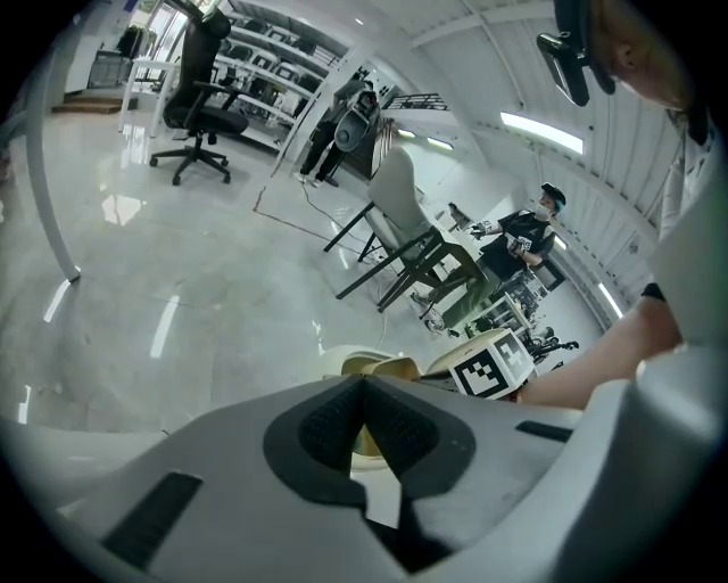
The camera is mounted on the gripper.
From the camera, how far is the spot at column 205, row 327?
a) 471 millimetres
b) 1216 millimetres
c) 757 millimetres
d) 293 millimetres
a) 471 millimetres

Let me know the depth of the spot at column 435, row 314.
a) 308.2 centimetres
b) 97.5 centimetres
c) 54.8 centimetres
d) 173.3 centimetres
d) 173.3 centimetres

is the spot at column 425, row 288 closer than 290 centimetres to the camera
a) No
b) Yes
b) Yes

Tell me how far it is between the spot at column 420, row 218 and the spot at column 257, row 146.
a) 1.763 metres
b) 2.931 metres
b) 2.931 metres

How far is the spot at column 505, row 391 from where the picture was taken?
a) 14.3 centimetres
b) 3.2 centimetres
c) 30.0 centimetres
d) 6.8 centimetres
a) 14.3 centimetres

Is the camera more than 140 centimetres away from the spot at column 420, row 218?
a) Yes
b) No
b) No

